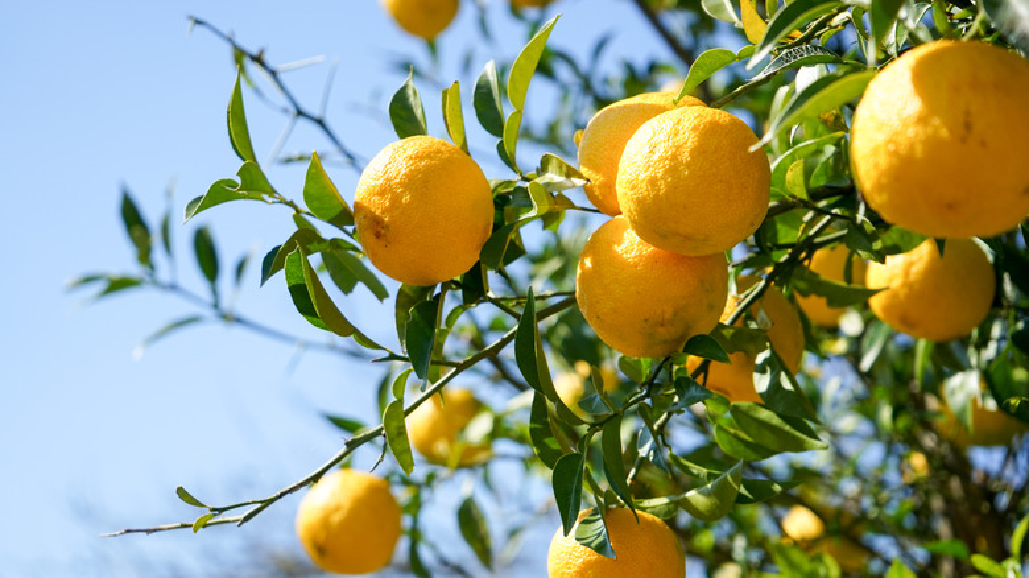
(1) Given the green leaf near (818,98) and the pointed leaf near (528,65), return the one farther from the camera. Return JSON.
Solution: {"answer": "pointed leaf"}
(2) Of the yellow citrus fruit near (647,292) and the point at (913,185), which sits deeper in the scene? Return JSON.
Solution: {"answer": "yellow citrus fruit near (647,292)"}
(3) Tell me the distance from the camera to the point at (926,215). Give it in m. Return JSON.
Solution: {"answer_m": 0.584}
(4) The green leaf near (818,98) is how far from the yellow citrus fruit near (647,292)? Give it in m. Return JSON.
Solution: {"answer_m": 0.172}
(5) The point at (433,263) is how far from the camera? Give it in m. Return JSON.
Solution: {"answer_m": 0.724}
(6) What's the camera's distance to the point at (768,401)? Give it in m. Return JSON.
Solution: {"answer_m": 0.761}
